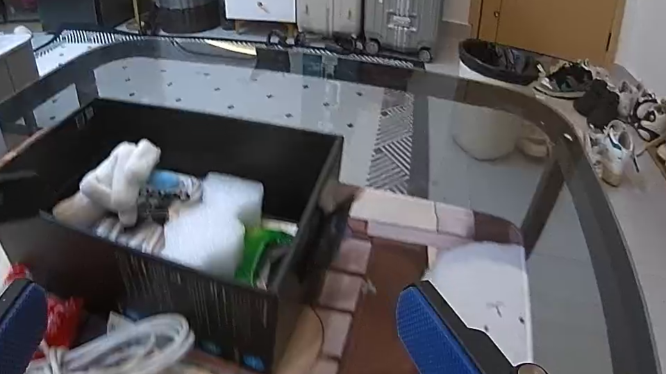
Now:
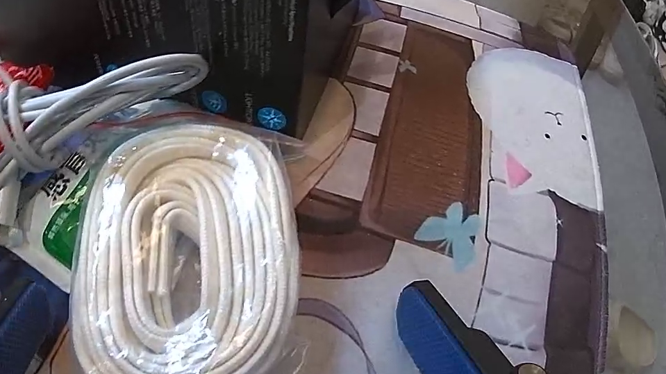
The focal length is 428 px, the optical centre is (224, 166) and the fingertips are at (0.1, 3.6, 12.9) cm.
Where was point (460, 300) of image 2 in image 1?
out of view
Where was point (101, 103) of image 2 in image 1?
out of view
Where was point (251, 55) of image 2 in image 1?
[236, 327]
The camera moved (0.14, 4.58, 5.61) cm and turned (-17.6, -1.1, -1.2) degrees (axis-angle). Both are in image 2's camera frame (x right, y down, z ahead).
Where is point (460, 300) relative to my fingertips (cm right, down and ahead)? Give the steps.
Same point in image 1: out of view, so can't triangulate
Depth ≈ 11.6 cm
Right of the camera ≈ 7.5 cm
Down from the camera ≈ 4.2 cm
Offset = (right, down, depth) - fingertips = (7.5, 4.2, 11.6) - (0.1, 3.6, 12.9) = (7.4, 0.6, -1.3) cm
Would the fingertips close on that exact spot? no
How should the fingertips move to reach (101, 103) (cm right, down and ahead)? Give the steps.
Same point in image 1: out of view, so can't triangulate
Depth ≈ 11.5 cm
Right of the camera = (x - centre x) · depth / focal length = (101 - 224) · 11.5 / 428 = -3.3 cm
Down from the camera = (y - centre y) · depth / focal length = (103 - 166) · 11.5 / 428 = -1.7 cm
Offset = (right, down, depth) - fingertips = (-3.3, -1.7, 11.5) - (0.1, 3.6, 12.9) = (-3.4, -5.3, -1.4) cm
Would the fingertips close on that exact spot? no
